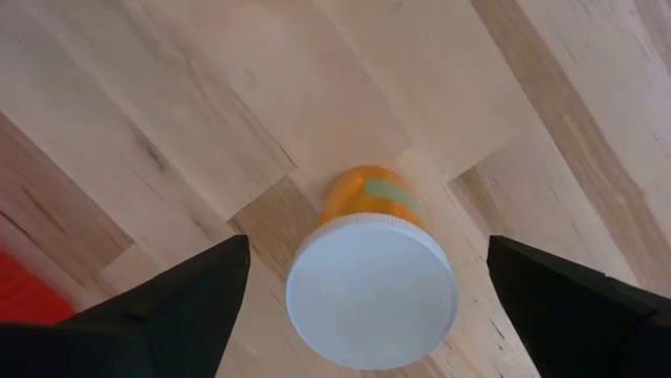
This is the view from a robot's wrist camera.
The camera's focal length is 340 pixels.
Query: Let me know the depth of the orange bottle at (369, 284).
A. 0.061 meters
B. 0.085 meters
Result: B.
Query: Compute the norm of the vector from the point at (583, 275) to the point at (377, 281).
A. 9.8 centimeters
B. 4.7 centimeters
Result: B.
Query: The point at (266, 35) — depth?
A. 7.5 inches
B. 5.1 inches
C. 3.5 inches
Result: B.
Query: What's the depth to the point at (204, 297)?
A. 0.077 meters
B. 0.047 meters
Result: A.
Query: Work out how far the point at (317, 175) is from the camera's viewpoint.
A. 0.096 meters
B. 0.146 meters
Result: B.
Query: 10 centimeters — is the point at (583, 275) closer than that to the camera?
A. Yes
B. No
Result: A.
